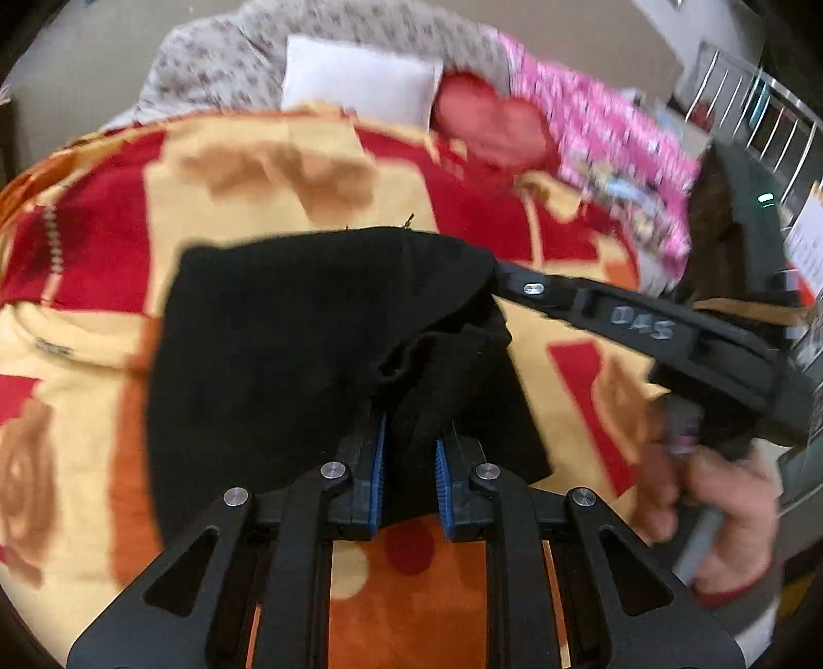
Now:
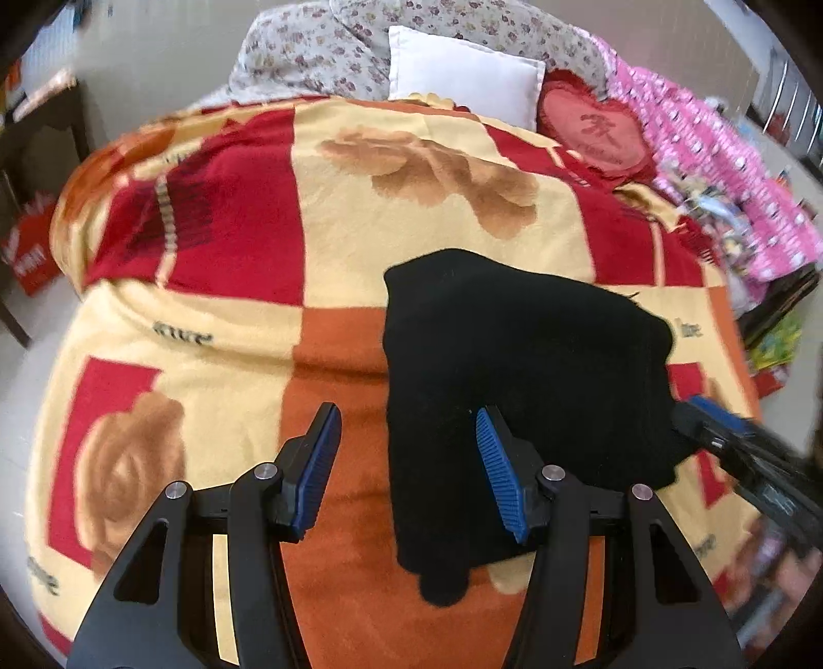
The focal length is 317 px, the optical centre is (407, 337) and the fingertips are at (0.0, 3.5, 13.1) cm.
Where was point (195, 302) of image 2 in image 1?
[67, 318]
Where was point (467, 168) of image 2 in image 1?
[300, 165]
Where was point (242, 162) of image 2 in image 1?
[109, 185]
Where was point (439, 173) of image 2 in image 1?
[272, 174]
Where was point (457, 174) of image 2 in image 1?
[290, 173]
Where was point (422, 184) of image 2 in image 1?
[255, 187]
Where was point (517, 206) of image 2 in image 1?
[351, 195]
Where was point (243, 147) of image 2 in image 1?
[116, 170]
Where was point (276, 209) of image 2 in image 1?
[131, 226]
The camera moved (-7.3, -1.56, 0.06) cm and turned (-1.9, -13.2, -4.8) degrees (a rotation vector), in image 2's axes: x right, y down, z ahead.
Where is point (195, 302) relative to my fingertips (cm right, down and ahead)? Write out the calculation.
Match in image 1: (67, 318)
Lens distortion: too large to triangulate
Estimated depth ≈ 19.1 cm
Right of the camera ≈ -15.3 cm
Down from the camera ≈ -2.5 cm
Offset = (right, down, depth) - fingertips = (-15.3, -2.5, 19.1) - (0.0, 3.5, 13.1) = (-15.3, -6.0, 6.0) cm
Between the fingers? no
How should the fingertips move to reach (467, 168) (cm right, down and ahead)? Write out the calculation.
Match in image 1: (300, 165)
Lens distortion: too large to triangulate
Estimated depth ≈ 23.4 cm
Right of the camera ≈ 5.0 cm
Down from the camera ≈ -14.1 cm
Offset = (right, down, depth) - fingertips = (5.0, -14.1, 23.4) - (0.0, 3.5, 13.1) = (5.0, -17.6, 10.3) cm
Between the fingers? no
